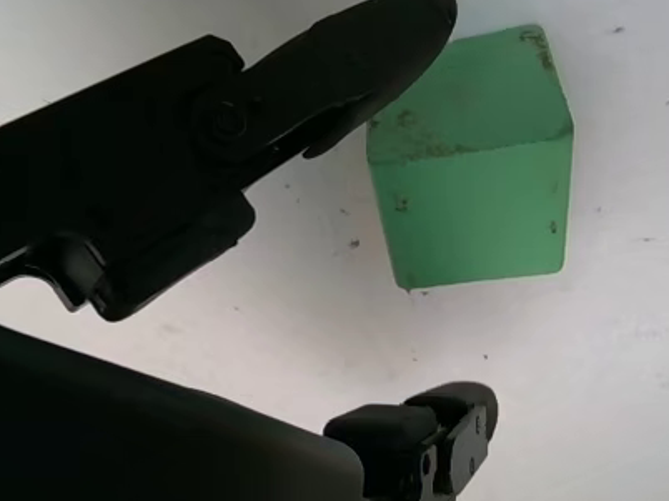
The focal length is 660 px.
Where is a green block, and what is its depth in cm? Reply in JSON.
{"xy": [471, 150], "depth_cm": 15.0}
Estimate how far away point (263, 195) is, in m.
0.228
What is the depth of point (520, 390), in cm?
32.1
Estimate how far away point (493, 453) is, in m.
0.375
